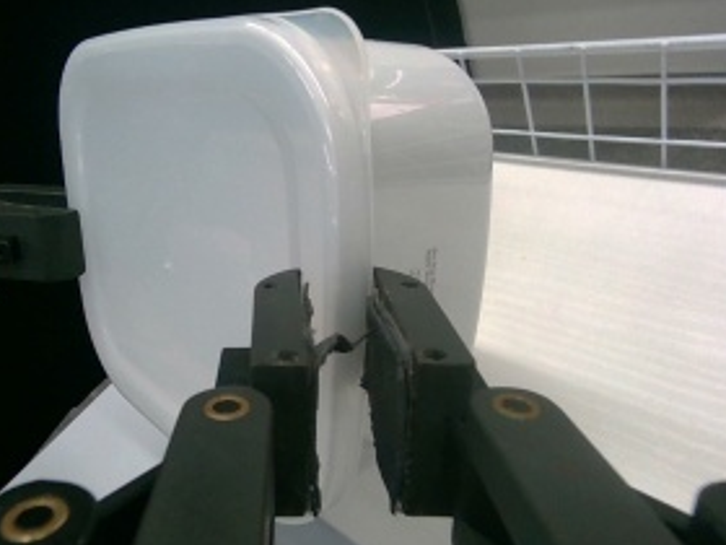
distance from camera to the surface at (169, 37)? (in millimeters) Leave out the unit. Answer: 146
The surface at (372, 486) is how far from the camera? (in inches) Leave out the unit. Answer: 14.7
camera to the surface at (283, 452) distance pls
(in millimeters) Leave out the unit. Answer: 76
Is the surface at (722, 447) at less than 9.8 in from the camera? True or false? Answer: false
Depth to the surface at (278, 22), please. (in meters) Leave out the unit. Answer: 0.121
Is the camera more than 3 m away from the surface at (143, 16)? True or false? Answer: false
